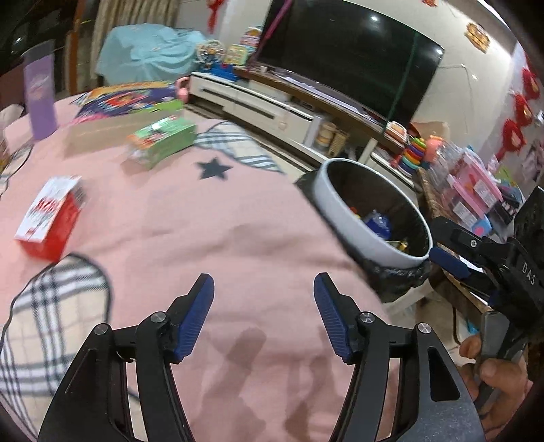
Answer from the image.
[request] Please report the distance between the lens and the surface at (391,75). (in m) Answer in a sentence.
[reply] The surface at (391,75) appears at a camera distance of 0.824 meters.
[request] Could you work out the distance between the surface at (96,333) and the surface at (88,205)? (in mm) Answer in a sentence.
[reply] The distance from the surface at (96,333) to the surface at (88,205) is 165 millimeters.
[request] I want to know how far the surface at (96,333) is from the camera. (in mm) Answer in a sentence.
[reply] Measured from the camera, the surface at (96,333) is 57 millimeters away.
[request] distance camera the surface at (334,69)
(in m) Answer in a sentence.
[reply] From the lens, the surface at (334,69) is about 1.022 meters away.
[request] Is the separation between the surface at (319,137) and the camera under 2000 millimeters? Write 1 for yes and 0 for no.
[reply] 1
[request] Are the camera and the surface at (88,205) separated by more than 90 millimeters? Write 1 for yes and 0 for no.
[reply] 1
